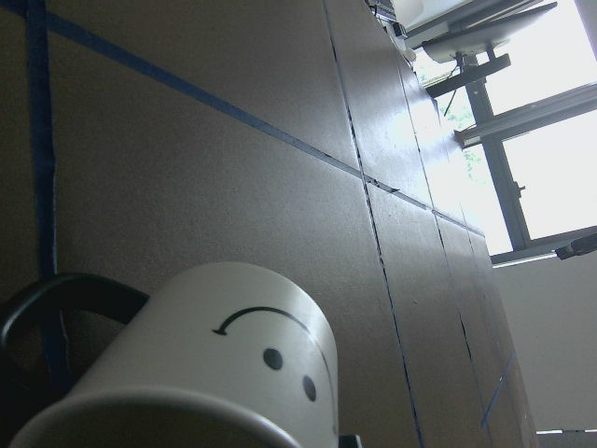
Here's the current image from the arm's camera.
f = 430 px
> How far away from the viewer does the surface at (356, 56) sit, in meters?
In camera coordinates, the surface at (356, 56) has a depth of 0.626 m.
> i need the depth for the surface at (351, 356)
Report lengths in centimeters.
The surface at (351, 356) appears at a camera distance of 37.8 cm.
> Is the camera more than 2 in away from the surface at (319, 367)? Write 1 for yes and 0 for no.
1
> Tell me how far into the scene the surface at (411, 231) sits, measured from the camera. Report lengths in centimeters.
The surface at (411, 231) lies at roughly 64.7 cm from the camera.
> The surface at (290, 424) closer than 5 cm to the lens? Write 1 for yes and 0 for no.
0
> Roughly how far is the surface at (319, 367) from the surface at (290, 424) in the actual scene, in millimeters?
Going straight from the surface at (319, 367) to the surface at (290, 424) covers 32 mm.
